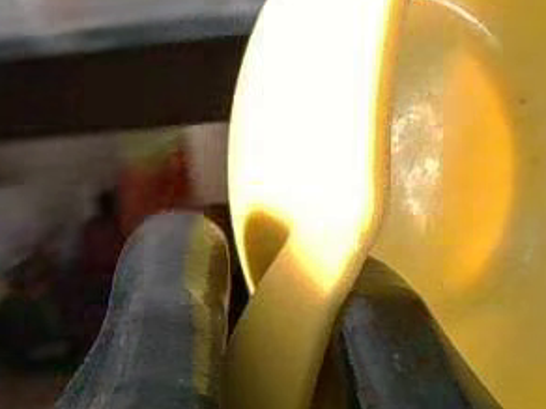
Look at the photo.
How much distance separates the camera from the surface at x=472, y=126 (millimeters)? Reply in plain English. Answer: The z-distance from the camera to the surface at x=472, y=126 is 170 mm.
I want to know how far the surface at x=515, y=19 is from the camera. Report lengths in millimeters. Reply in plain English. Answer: In camera coordinates, the surface at x=515, y=19 has a depth of 166 mm.
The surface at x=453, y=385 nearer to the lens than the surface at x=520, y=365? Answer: yes
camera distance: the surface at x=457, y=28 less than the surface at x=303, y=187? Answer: no
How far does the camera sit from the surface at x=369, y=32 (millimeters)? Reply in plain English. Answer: The camera is separated from the surface at x=369, y=32 by 76 mm.
